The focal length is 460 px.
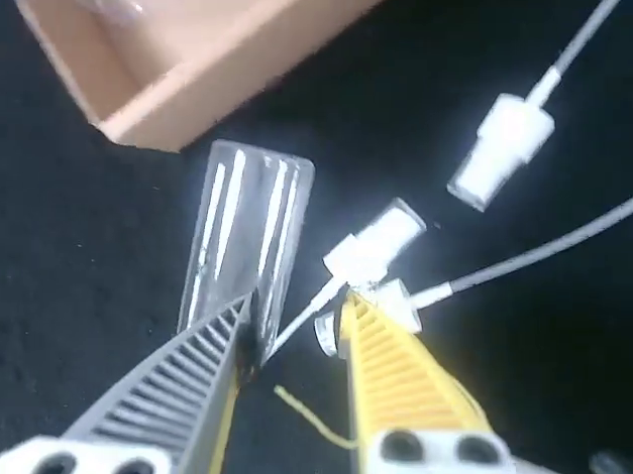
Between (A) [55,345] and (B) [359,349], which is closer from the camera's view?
(B) [359,349]

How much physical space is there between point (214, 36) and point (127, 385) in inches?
7.58

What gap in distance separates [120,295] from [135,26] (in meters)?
0.147

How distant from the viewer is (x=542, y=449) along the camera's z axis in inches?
8.29

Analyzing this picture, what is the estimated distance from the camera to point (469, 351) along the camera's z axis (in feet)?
0.700

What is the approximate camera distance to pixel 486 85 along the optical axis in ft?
0.658

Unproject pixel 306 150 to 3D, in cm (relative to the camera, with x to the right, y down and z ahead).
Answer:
(-0.5, -4.2, 22.1)

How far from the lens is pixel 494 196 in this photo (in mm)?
203

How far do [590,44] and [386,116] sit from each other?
3.44 inches

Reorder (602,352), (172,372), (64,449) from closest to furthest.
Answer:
(64,449) < (172,372) < (602,352)

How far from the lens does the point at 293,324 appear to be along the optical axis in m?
0.232

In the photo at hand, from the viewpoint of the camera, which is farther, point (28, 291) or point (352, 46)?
point (28, 291)

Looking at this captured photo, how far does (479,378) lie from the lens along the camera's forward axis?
0.703 ft

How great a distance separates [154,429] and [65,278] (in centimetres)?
22.0

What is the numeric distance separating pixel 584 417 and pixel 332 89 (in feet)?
0.610

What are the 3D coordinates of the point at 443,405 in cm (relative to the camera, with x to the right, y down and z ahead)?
(2.4, 3.2, 8.9)

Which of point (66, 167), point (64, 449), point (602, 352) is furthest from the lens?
point (66, 167)

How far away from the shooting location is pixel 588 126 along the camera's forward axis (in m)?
0.194

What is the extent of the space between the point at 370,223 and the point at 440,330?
2.34 inches

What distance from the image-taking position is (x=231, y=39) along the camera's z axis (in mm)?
162

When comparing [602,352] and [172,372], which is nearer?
[172,372]

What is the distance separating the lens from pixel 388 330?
11.5 cm

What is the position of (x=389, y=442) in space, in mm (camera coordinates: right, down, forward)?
(12, 34, 78)
